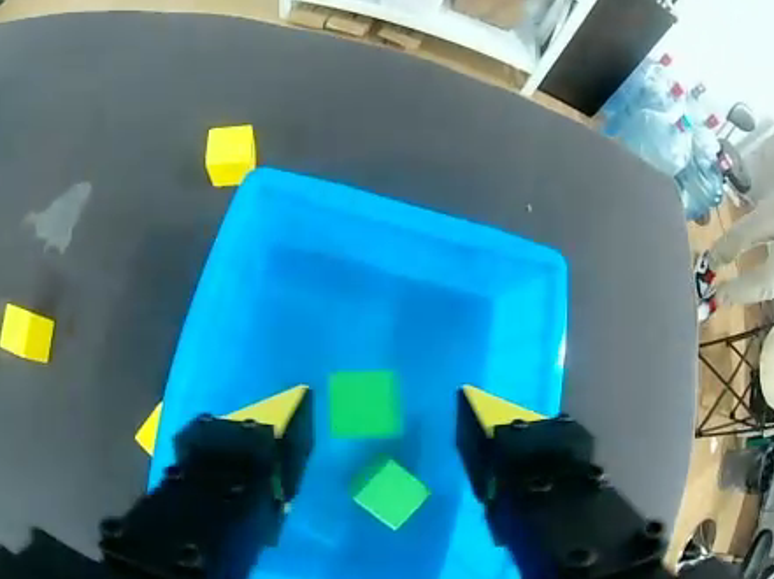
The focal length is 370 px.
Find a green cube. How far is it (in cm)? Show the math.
Position in the image: (367, 400)
Edge pixels: (330, 403), (399, 403)
Size in pixels = 399 - 330 = 69 px
Real size ≈ 3.4 cm
Distance = focal length · real size / size in pixels = 370 · 3.4 / 69 = 18.2 cm
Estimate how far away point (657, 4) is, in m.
0.835
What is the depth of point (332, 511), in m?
0.173
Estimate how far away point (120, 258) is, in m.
0.200
